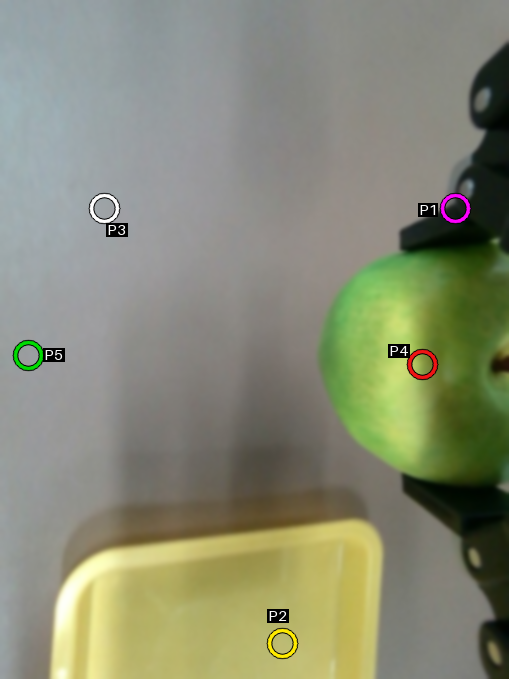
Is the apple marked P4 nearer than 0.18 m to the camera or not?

yes

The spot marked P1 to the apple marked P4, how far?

0.043 m

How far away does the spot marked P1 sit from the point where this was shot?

0.115 m

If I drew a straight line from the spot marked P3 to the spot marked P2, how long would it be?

0.387 m

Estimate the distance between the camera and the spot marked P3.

0.313 m

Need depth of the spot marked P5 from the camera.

0.299 m

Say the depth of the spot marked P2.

0.380 m

